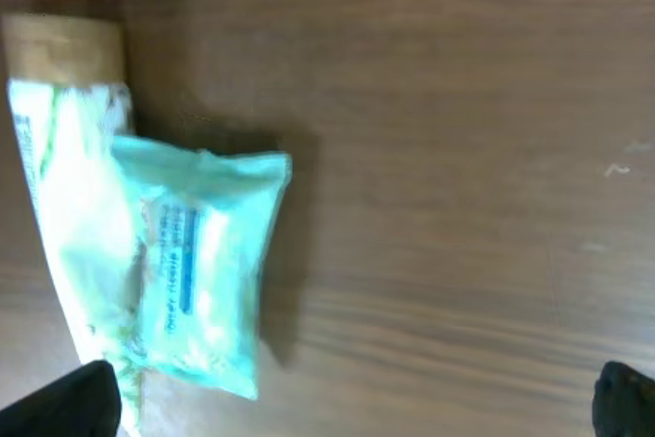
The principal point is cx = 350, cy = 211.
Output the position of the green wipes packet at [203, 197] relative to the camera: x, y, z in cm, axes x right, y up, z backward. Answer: (-6.5, 0.6, -21.3)
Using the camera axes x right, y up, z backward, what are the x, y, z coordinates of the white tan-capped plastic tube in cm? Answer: (-12.4, 5.2, -21.0)
